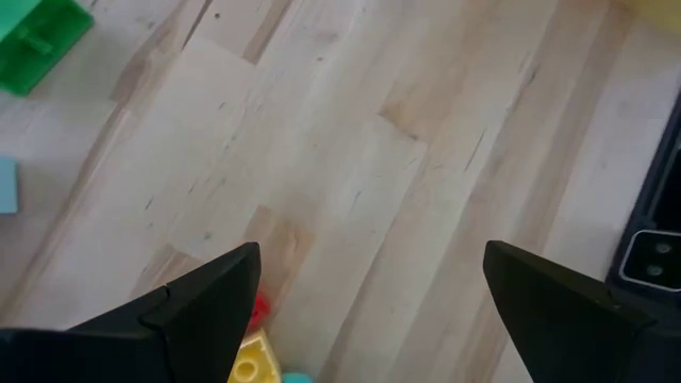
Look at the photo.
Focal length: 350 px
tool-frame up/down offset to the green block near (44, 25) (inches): 3.1 up
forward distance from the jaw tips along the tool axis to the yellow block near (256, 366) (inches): 2.3
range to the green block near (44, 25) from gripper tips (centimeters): 22.0
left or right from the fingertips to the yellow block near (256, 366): left
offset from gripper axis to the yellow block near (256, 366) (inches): 2.4 to the left and 4.3 down
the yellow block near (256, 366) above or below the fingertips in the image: below
